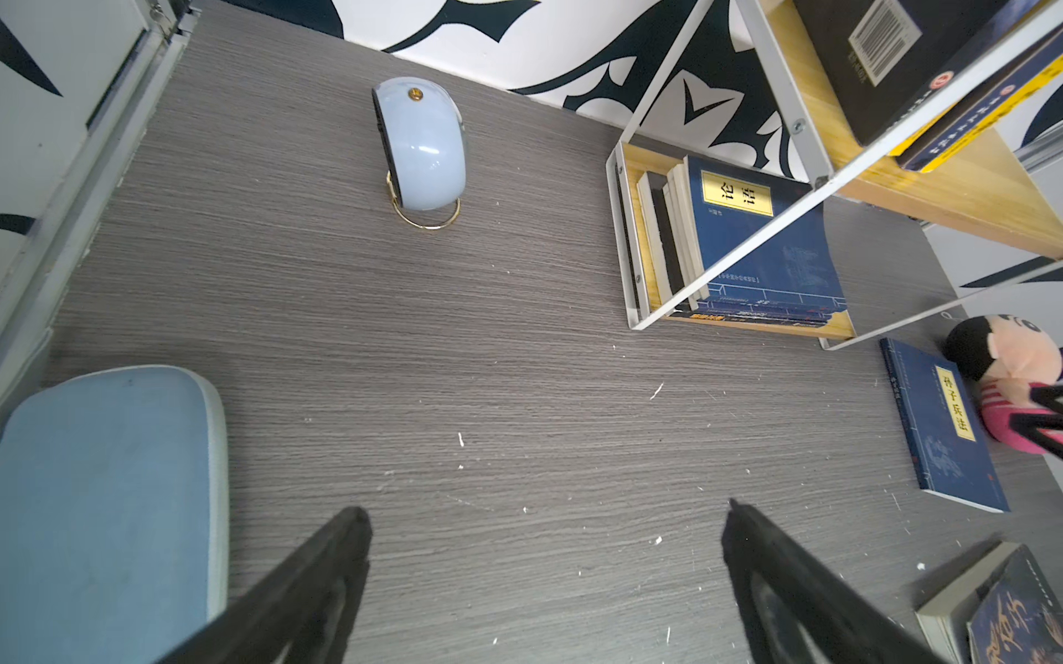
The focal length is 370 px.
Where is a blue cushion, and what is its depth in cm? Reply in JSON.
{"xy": [112, 446], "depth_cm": 18.0}
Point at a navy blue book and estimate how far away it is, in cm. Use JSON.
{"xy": [939, 416], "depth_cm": 47.1}
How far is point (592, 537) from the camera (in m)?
0.28
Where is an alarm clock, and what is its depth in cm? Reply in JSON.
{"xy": [418, 116], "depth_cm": 25.2}
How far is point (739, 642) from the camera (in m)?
0.29
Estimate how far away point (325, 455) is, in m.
0.24
